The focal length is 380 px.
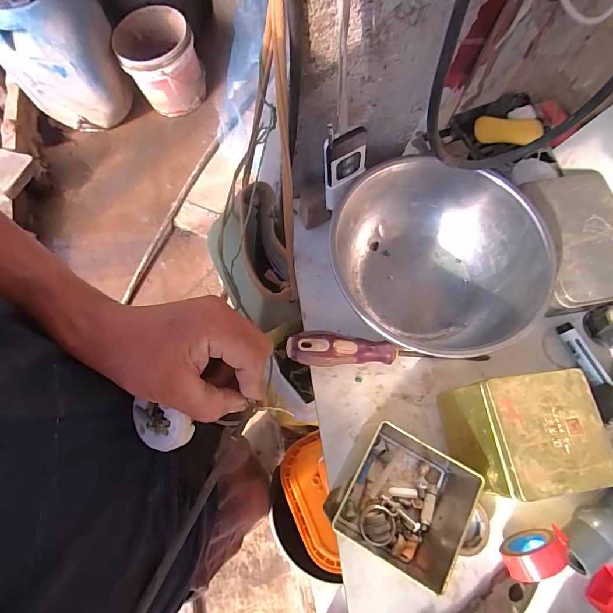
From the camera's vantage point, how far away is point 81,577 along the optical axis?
0.740 feet

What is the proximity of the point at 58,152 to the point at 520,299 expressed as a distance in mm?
2104

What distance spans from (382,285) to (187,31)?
1.66m

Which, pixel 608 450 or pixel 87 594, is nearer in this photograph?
pixel 87 594

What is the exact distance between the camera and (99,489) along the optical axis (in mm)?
253

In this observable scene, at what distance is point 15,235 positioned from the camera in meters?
0.29

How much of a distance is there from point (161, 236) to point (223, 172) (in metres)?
0.36

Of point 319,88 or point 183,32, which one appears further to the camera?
point 183,32

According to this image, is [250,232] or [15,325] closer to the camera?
[15,325]

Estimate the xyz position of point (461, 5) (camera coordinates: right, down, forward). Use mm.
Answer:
(92, -178, 222)

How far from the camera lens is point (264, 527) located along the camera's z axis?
1196mm

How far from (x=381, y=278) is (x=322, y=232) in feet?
0.28

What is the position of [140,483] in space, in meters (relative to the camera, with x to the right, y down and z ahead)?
(-0.123, 0.131, 0.277)

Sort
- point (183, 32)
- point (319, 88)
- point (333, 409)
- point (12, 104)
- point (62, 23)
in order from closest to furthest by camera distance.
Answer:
point (319, 88) < point (333, 409) < point (62, 23) < point (183, 32) < point (12, 104)

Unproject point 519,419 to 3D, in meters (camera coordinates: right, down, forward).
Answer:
(0.156, 0.083, 0.275)

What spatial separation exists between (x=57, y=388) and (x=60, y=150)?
2.00m

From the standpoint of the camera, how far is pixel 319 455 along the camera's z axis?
2.446 feet

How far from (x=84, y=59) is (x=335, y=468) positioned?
174.6 centimetres

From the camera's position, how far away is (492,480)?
0.28m

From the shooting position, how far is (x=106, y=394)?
27.0cm

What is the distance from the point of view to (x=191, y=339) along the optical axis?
0.25m

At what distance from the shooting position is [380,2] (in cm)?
25.3

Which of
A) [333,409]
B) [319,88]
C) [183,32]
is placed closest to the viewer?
[319,88]
